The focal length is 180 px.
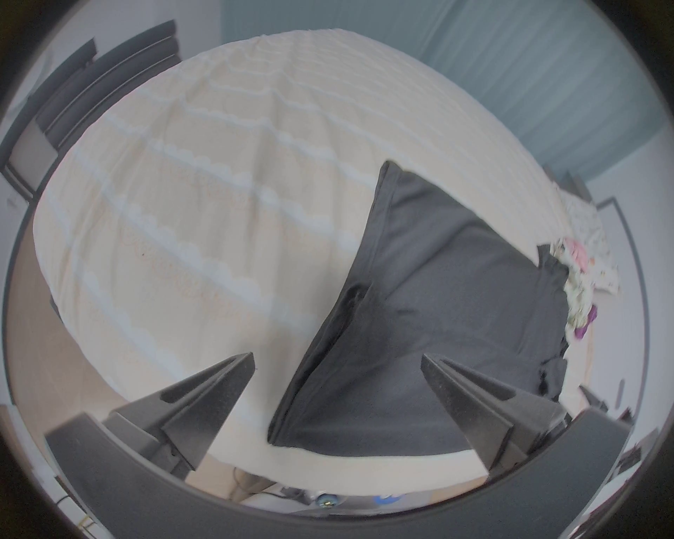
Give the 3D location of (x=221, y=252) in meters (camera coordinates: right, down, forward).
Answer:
(-0.088, -0.013, 0.127)

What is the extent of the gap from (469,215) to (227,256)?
10.62 inches

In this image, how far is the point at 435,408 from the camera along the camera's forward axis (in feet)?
0.419

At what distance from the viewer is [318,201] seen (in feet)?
0.525

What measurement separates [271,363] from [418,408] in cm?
12.8

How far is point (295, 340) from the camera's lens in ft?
0.414

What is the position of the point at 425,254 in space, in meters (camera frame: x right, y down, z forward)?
(0.087, -0.015, 0.168)

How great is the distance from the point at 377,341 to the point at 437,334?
0.064 metres

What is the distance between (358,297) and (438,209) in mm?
142

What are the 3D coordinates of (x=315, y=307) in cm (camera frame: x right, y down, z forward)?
(-1.5, 2.9, 13.6)

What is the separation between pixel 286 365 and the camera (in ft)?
0.393

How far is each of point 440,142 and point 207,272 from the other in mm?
386

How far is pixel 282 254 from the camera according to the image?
5.49 inches

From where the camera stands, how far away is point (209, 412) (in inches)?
1.90

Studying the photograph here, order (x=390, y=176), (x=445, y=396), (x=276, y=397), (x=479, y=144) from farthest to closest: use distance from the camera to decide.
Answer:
(x=479, y=144)
(x=390, y=176)
(x=276, y=397)
(x=445, y=396)

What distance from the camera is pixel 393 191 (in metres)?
0.176

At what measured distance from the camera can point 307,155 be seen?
17.0 cm

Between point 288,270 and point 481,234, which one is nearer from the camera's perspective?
point 288,270

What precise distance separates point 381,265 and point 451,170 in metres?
0.226

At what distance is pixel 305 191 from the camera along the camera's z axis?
15.9cm

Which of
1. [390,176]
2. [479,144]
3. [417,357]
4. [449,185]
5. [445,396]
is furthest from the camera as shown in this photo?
[479,144]

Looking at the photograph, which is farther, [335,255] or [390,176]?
[390,176]

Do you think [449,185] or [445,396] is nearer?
[445,396]
